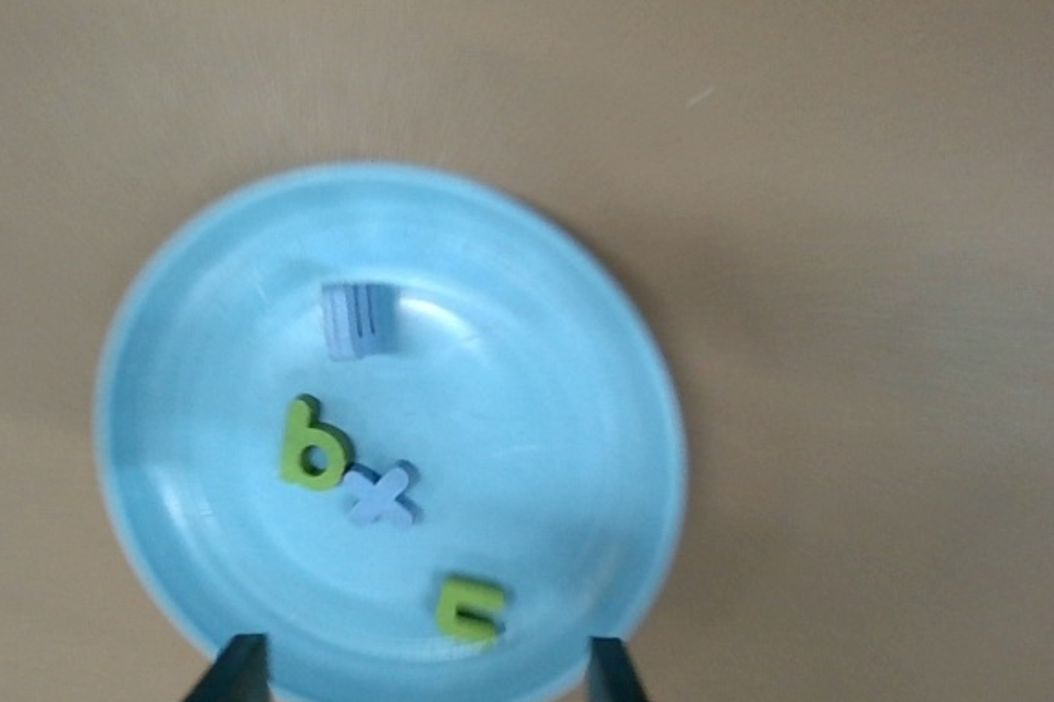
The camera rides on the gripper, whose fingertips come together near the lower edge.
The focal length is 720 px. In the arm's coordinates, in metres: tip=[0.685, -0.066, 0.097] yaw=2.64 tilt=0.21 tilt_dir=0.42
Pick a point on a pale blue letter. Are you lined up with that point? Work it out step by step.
Pale blue letter: at (359, 317)
Where the gripper would land: (477, 524)
Gap right in the image ≈ -0.036 m
Gap up in the image ≈ 0.076 m
Image right, in the arm's axes = (cos(yaw), sin(yaw)) = (cos(2.64), sin(2.64)) = (-0.877, 0.481)
Image up, in the arm's axes = (-sin(yaw), cos(yaw)) = (-0.481, -0.877)
Move = gap right × image right + gap up × image up = -0.036 × (-0.877, 0.481) + 0.076 × (-0.481, -0.877) = (-0.005, -0.084) m
Target = tip + move = (0.685, -0.066) + (-0.005, -0.084) = (0.680, -0.150) m
Distance to move = √((-0.005)² + (-0.084)²) = 0.084 m
Lined up (within 0.02 m)? 0.084 ≥ 0.02, so no
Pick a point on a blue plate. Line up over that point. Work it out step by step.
Blue plate: at (171, 579)
Where the gripper would land: (477, 524)
Gap right in the image ≈ -0.112 m
Gap up in the image ≈ -0.019 m
Image right, in the arm's axes = (cos(yaw), sin(yaw)) = (cos(2.64), sin(2.64)) = (-0.877, 0.481)
Image up, in the arm's axes = (-sin(yaw), cos(yaw)) = (-0.481, -0.877)
Move = gap right × image right + gap up × image up = -0.112 × (-0.877, 0.481) + (-0.019) × (-0.481, -0.877) = (0.107, -0.037) m
Target = tip + move = (0.685, -0.066) + (0.107, -0.037) = (0.792, -0.103) m
Distance to move = √(0.107² + (-0.037)²) = 0.113 m
Lined up to begin with (within 0.02 m)? 0.113 ≥ 0.02, so no
